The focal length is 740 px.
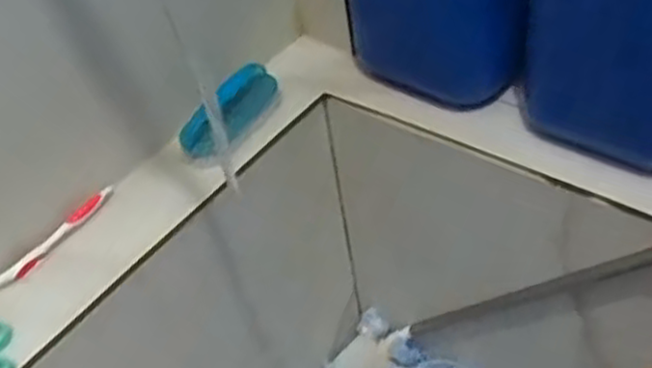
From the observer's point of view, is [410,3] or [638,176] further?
[410,3]

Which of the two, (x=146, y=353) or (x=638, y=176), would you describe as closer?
(x=638, y=176)

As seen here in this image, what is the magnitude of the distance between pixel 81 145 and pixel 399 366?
48.2 centimetres

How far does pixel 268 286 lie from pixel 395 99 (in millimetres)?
265

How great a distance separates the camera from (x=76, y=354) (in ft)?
2.467

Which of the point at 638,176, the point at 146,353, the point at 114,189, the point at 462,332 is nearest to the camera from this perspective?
the point at 638,176

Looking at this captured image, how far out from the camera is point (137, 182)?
71.1cm

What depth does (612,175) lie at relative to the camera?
645 millimetres

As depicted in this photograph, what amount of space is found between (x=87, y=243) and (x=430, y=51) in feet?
1.219

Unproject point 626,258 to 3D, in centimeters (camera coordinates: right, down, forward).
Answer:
(27.3, 6.8, 65.2)

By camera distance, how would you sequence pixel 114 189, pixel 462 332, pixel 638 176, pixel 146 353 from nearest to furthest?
pixel 638 176 < pixel 114 189 < pixel 146 353 < pixel 462 332

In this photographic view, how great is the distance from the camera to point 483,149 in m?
0.694

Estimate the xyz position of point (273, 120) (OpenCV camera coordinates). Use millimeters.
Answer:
(-51, -63, 740)

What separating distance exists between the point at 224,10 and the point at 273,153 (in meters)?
0.162

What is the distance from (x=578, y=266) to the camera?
69.5cm

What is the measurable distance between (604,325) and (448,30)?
1.103ft

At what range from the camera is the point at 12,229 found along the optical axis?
0.679 meters

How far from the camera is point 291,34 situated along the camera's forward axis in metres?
0.828

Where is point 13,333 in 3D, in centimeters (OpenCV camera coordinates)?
(-24.2, 11.6, 61.7)

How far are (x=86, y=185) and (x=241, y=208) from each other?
6.25 inches

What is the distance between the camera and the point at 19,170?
0.669 metres

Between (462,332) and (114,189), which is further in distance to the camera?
(462,332)

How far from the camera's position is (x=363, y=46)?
76.3cm
